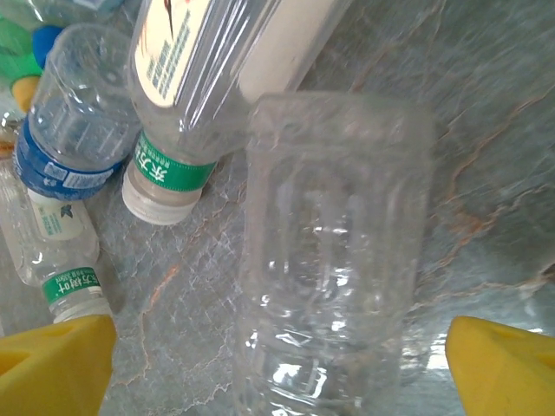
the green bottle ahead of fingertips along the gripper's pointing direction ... 22.4 cm.
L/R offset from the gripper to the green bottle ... Left: 21.1 cm.
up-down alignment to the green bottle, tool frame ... Up: 5.2 cm.
